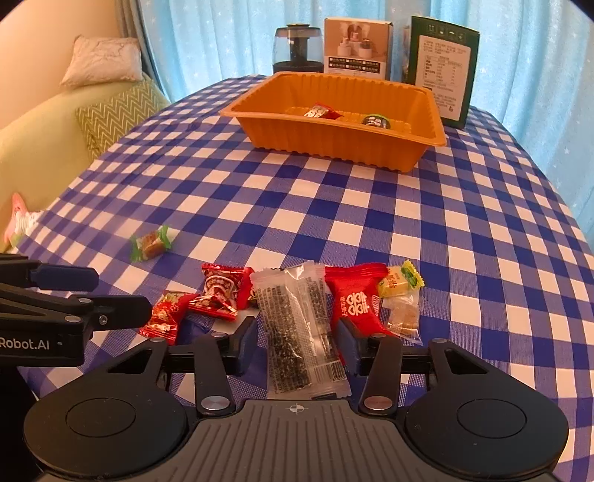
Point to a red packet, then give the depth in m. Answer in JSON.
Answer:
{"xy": [354, 299], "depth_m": 0.169}

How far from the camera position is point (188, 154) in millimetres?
369

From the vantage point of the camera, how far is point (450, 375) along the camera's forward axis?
0.063m

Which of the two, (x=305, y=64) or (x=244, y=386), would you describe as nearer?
(x=244, y=386)

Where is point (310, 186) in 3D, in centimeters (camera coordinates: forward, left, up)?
(29.8, -1.5, 7.7)

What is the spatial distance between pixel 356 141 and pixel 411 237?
5.18 inches

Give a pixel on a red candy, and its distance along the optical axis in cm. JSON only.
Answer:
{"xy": [320, 111], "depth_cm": 35.9}

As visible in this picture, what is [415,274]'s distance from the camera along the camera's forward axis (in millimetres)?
201

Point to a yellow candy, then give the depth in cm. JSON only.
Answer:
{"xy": [400, 283], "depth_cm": 19.2}

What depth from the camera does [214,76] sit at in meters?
1.028

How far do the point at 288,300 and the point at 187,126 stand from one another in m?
0.432

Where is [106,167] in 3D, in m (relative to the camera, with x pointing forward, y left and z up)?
(0.375, 0.325, 0.152)

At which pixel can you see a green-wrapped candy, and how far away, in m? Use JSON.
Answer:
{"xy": [151, 243], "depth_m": 0.231}

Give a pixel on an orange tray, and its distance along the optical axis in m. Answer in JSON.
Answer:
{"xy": [334, 141], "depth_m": 0.307}

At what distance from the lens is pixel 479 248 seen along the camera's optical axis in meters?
0.229

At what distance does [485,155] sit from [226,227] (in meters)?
0.398

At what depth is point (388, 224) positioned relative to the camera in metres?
0.256

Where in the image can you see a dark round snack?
[375, 121]

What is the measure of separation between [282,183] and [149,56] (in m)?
1.471

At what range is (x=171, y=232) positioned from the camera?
25.9 centimetres

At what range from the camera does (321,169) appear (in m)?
0.321

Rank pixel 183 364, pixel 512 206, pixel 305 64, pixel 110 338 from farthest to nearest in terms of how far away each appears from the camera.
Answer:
pixel 305 64, pixel 512 206, pixel 110 338, pixel 183 364

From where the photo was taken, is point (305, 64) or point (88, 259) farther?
point (305, 64)
